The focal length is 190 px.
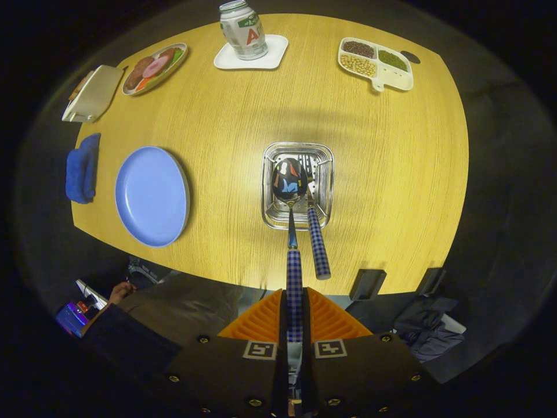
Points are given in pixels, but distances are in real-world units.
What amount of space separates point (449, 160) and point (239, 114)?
0.420 m

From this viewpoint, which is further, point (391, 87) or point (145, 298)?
point (145, 298)

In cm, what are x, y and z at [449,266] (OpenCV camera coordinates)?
(40.2, 15.4, 29.2)

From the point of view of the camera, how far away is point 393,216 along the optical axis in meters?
0.296

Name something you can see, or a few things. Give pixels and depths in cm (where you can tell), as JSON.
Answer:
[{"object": "folded blue cloth", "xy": [83, 168]}, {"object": "spoon", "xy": [292, 232]}, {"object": "wire cutlery holder", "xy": [268, 191]}, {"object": "pale rectangular container", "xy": [93, 93]}, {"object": "oval dish", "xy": [154, 68]}, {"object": "wooden table", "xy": [245, 116], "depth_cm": 28.9}]

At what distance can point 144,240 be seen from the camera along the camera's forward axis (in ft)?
1.079

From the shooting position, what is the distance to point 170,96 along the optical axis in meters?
0.286

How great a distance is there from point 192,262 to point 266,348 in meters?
0.342

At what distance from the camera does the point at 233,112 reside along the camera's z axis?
28.9 cm

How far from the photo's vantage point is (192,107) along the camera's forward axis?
0.954 ft

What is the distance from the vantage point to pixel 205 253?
1.127 ft

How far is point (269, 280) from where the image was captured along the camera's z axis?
1.134ft

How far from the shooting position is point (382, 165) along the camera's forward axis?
0.919 ft

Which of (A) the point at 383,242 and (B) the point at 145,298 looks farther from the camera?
(B) the point at 145,298

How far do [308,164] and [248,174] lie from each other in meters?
0.100

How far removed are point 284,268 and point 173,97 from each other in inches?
18.30

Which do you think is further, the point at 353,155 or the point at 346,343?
the point at 353,155

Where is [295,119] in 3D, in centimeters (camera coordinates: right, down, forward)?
(2.5, -17.0, 28.2)
